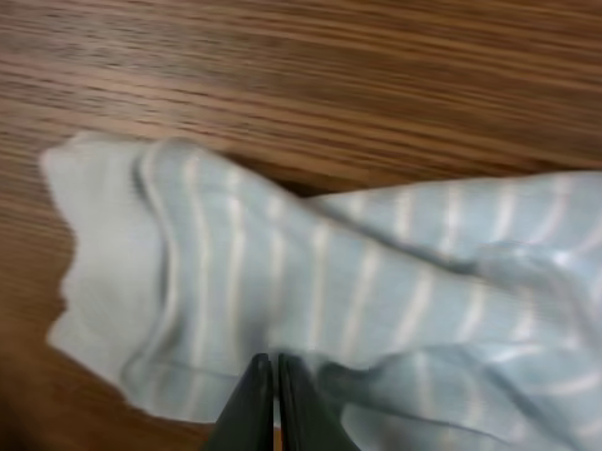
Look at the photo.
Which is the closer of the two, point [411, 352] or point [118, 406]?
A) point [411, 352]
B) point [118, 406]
A) point [411, 352]
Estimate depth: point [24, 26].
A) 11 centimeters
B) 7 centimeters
A) 11 centimeters
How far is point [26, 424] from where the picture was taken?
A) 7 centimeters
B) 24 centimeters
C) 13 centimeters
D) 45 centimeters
C) 13 centimeters
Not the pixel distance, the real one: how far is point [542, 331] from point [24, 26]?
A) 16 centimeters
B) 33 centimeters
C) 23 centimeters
A) 16 centimeters
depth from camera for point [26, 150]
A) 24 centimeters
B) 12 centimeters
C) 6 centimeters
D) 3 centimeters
B) 12 centimeters
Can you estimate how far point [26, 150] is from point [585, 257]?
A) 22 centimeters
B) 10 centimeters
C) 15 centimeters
C) 15 centimeters
